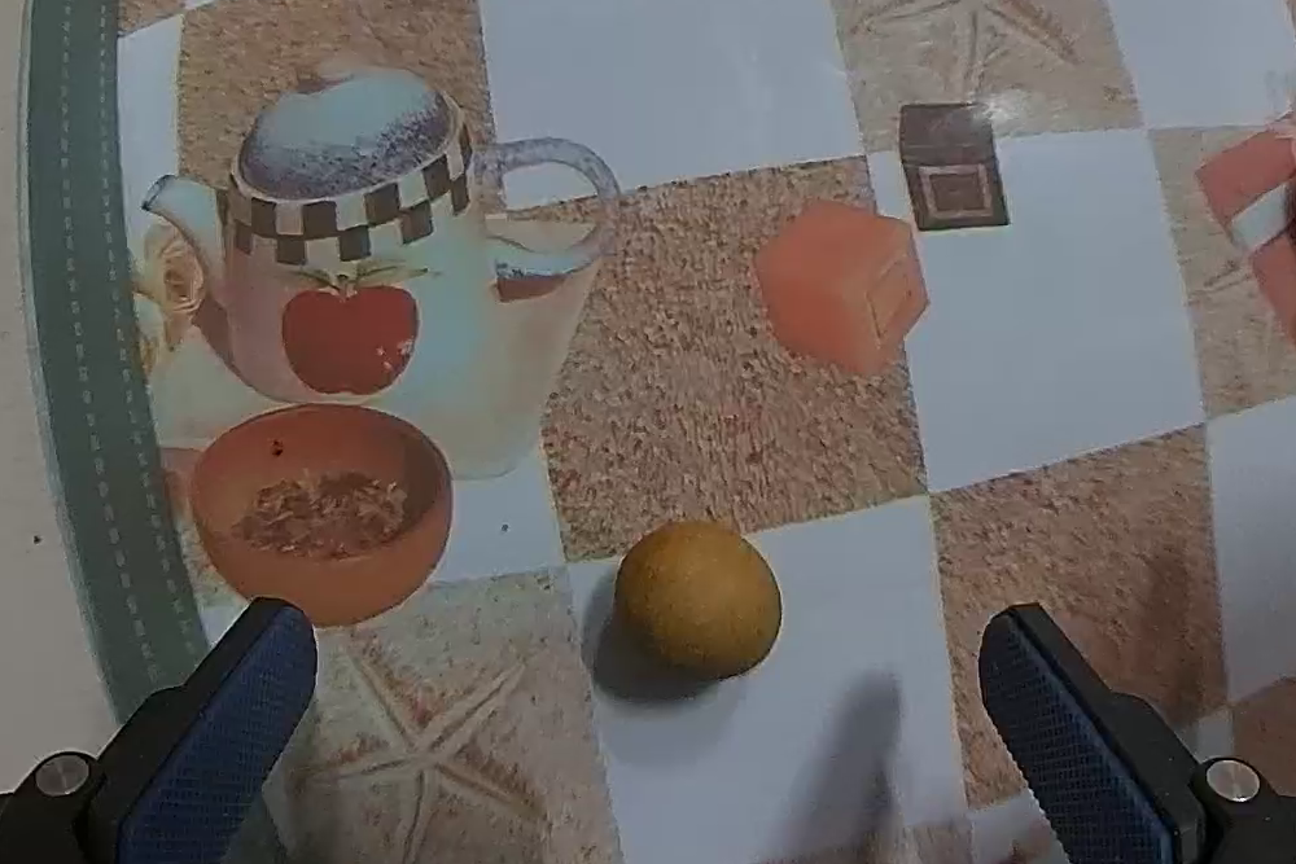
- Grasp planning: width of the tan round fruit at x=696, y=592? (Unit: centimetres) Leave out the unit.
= 2.6
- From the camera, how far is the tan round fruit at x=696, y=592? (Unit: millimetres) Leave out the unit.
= 115
